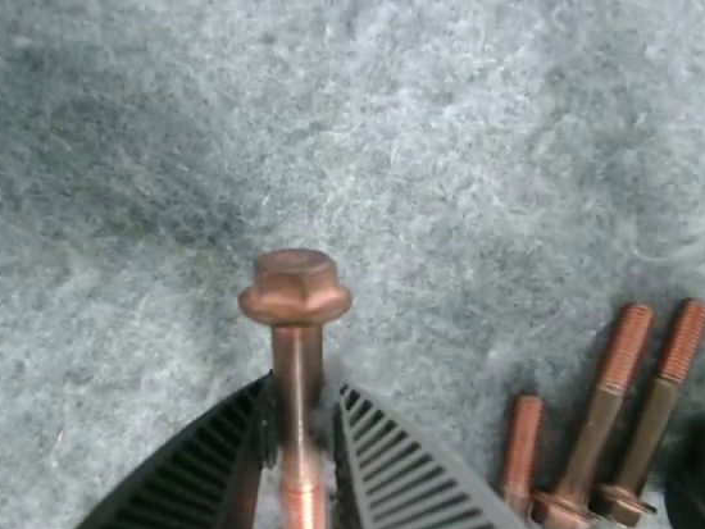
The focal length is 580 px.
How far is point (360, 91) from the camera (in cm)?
16.8
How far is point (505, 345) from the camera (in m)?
0.174
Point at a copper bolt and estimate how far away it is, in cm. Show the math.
Position in the image: (622, 505)
Opposite edges: (620, 523), (683, 303)
Size in the image = sqrt((683 - 620)^2 + (523 - 303)^2) = 229 px
Physical size: about 6.9 cm
Depth = focal length * physical size / size in the image = 580 * 6.9 / 229 = 17.5 cm
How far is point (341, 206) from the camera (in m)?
0.169
